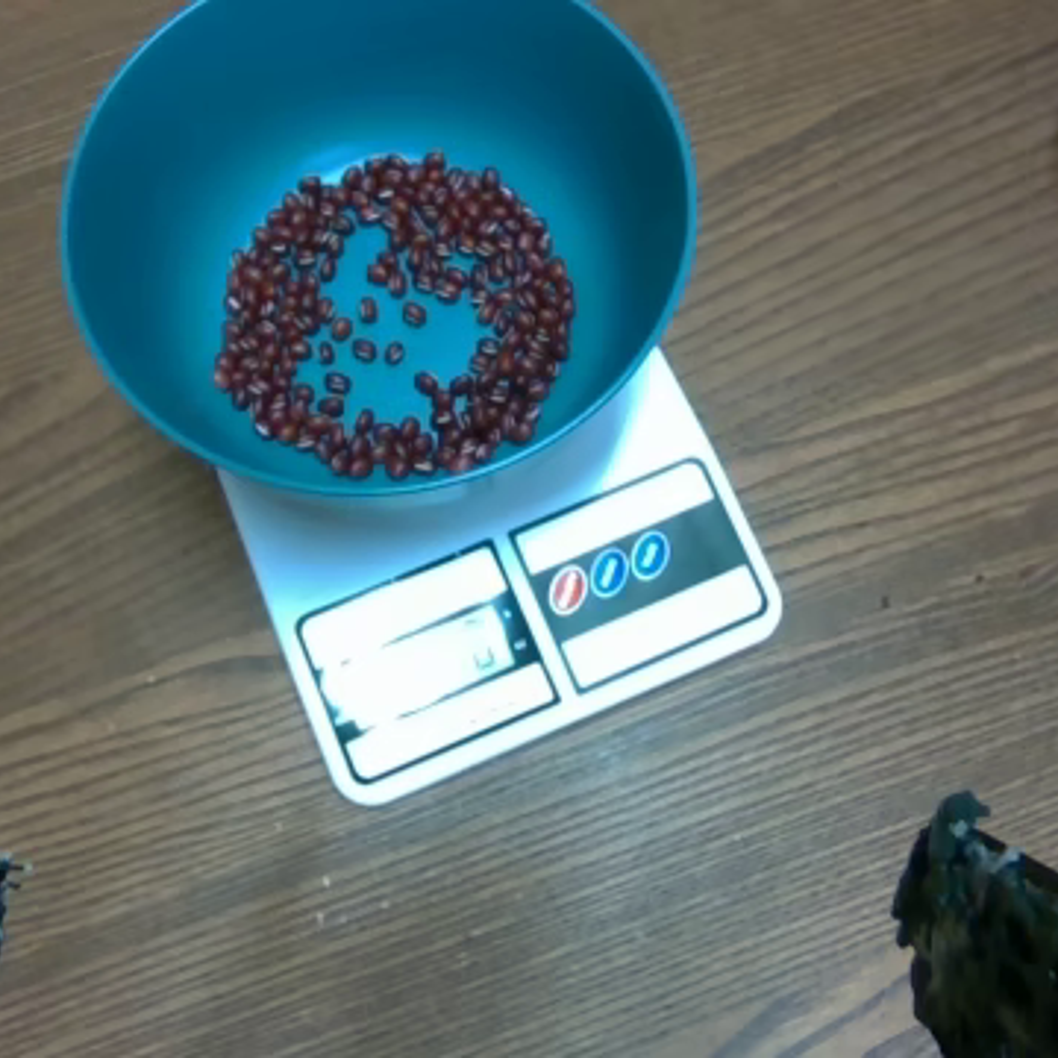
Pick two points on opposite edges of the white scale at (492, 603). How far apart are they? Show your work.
True span ≈ 15.1 cm
Edge pixels: (282, 647), (721, 472)
Span in pixels = √((721 - 282)² + (647 - 472)²) = 473 px
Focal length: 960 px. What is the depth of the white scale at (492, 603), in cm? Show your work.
Depth = focal length × true span / span in pixels = 960 × 15.1 / 473 = 30.6 cm
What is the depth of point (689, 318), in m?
0.350
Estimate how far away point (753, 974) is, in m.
0.286
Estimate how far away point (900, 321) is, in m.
0.347
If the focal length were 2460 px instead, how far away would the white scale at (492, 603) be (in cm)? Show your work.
Depth = focal length × true span / span in pixels = 2460 × 15.1 / 473 = 78.5 cm
